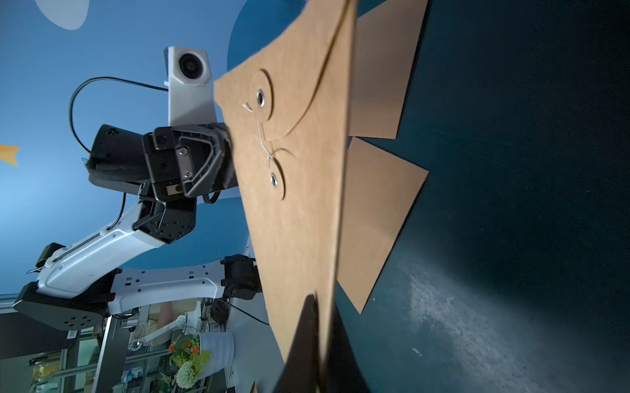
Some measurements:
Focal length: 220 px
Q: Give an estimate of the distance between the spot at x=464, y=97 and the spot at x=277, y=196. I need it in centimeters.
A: about 27.5 cm
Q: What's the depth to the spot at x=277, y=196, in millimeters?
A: about 115 mm
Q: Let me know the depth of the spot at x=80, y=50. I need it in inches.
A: about 21.0 in
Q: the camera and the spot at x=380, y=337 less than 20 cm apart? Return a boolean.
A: false
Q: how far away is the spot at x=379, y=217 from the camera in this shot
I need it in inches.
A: about 13.8 in
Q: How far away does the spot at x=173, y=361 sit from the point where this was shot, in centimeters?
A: about 76.3 cm
